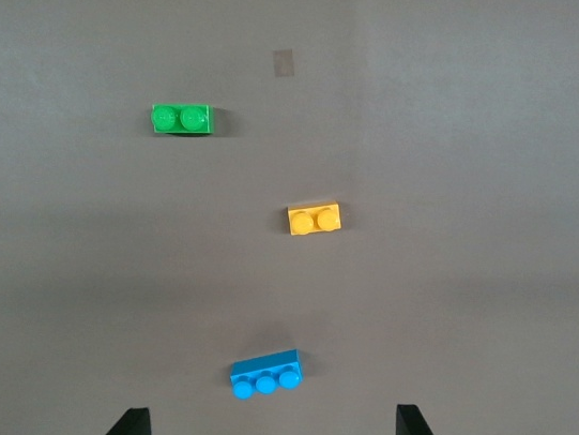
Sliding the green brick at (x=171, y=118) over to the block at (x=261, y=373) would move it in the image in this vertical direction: down.
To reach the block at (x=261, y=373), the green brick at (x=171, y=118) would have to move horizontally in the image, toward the right.
